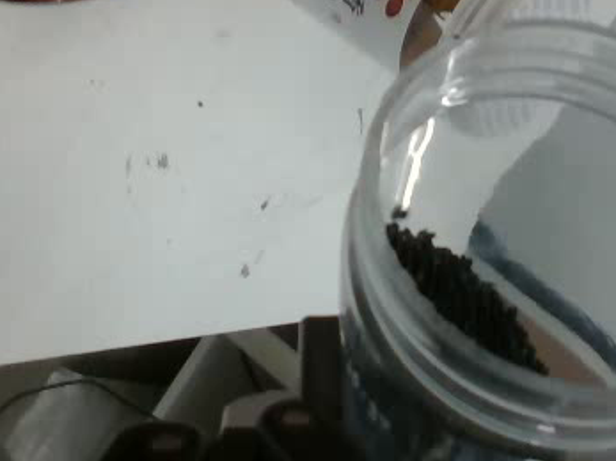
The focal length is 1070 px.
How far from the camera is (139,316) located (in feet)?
1.72

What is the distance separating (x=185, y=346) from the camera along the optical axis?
5.455ft

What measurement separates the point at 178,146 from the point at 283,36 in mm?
67

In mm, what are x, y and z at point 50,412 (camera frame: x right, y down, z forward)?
(-373, 265, 1574)

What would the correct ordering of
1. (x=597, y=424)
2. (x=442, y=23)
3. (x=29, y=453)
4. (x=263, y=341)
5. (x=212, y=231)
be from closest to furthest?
(x=597, y=424) < (x=442, y=23) < (x=212, y=231) < (x=263, y=341) < (x=29, y=453)

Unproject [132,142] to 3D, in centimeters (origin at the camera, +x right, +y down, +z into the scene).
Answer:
(-7.1, -3.6, 43.6)

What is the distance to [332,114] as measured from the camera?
542 millimetres

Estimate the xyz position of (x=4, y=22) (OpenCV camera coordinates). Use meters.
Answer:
(-0.097, -0.067, 0.348)

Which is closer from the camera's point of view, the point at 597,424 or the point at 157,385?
the point at 597,424

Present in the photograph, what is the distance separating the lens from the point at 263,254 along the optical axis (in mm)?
582

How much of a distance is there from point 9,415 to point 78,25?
4.173 ft

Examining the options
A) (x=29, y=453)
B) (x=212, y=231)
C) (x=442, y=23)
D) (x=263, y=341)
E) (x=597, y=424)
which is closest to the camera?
(x=597, y=424)

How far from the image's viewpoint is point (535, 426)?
150 mm

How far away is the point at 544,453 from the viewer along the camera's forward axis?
154 millimetres

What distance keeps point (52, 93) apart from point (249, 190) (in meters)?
0.16

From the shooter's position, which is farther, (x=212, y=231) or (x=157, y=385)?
(x=157, y=385)

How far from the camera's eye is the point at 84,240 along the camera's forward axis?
453 mm

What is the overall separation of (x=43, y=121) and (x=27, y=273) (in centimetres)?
7.6

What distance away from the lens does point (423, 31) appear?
0.35m

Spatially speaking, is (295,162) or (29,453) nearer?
(295,162)

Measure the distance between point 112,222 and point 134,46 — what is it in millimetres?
89

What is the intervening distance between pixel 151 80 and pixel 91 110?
29 millimetres

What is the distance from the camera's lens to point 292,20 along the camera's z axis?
0.47m
